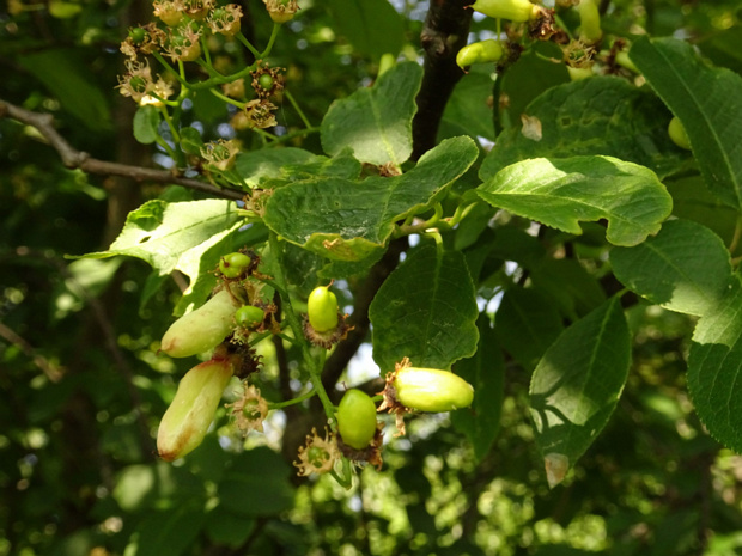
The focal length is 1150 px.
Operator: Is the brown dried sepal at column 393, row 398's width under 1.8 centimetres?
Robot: yes
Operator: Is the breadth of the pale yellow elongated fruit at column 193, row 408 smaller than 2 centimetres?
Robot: yes
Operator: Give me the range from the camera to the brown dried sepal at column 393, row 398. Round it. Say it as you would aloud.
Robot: twenty-four centimetres
